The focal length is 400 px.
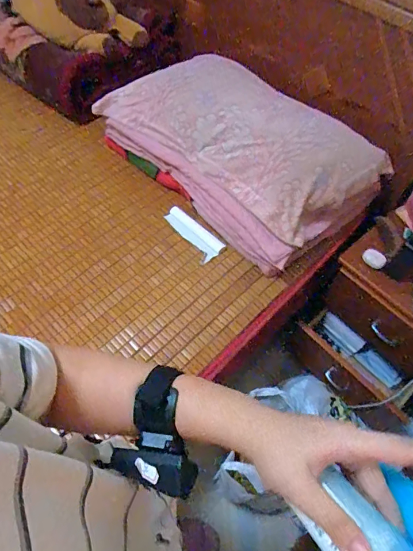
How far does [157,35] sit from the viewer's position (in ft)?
4.650

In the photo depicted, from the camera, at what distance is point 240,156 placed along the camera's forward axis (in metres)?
1.070

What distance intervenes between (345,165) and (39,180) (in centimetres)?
89.8

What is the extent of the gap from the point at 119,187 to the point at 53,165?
246 mm

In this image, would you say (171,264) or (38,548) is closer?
(38,548)

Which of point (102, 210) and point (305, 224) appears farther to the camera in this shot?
point (102, 210)

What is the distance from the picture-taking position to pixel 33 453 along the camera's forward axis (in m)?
0.233

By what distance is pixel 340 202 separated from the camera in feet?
3.389

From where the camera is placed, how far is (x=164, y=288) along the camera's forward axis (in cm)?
103.5

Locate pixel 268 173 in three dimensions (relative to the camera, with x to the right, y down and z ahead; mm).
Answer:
(159, -262, 1013)

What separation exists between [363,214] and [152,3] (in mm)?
950

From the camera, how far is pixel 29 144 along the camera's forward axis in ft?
4.282

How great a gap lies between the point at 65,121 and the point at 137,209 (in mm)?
480

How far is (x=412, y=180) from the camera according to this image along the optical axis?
1150 mm

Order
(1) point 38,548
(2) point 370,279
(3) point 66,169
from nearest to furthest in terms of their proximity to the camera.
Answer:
(1) point 38,548, (2) point 370,279, (3) point 66,169

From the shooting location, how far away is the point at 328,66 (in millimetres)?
1227

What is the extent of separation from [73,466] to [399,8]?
1.321 metres

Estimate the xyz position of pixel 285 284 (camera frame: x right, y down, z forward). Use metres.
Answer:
(0.208, 0.025, 1.048)

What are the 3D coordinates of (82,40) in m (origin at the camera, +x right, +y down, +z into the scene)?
(-0.433, -0.820, 1.379)

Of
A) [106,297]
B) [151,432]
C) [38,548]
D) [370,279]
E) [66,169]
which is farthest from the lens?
[66,169]

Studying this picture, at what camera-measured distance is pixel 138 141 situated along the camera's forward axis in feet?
4.033

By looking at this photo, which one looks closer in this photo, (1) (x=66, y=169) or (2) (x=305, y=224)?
(2) (x=305, y=224)

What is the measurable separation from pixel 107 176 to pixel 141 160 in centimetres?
11.7
